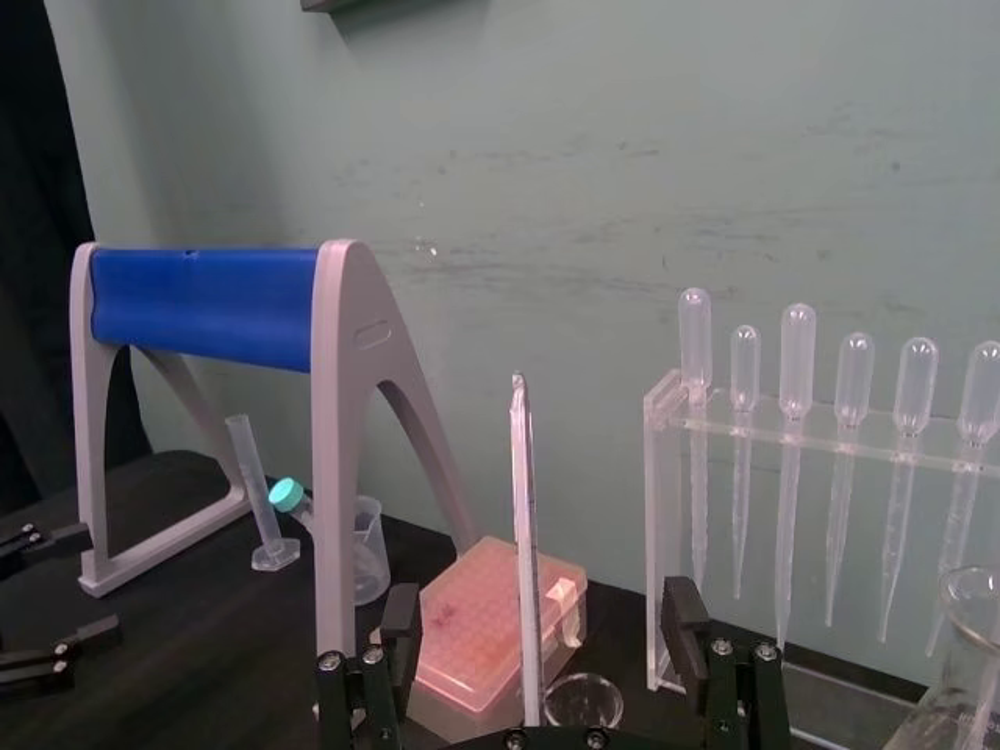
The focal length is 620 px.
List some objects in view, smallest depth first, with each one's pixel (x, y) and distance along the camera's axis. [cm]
1. plastic transfer pipette: [917, 367]; 25.2 cm
2. clear plastic stick: [964, 489]; 26.4 cm
3. plastic transfer pipette: [855, 369]; 26.7 cm
4. plastic transfer pipette: [799, 319]; 27.0 cm
5. clear plastic stick: [899, 505]; 28.2 cm
6. plastic transfer pipette: [694, 305]; 28.7 cm
7. plastic transfer pipette: [744, 347]; 28.9 cm
8. clear plastic stick: [791, 452]; 30.0 cm
9. small glass beaker: [586, 700]; 32.0 cm
10. pink pipette tip box: [466, 685]; 32.3 cm
11. blue and white rack: [328, 313]; 32.3 cm
12. clear acrylic rack: [827, 711]; 33.3 cm
13. clear plastic beaker: [372, 572]; 47.0 cm
14. clear plastic stick: [275, 552]; 52.8 cm

